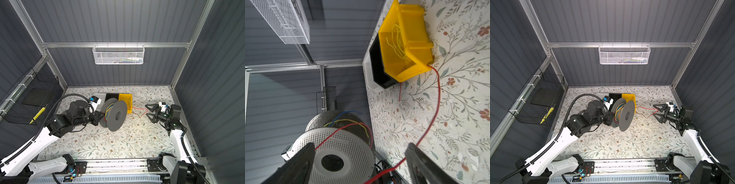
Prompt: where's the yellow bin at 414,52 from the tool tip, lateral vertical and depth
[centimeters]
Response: right by 12.4 cm, up by 5.3 cm, forward by 17.9 cm

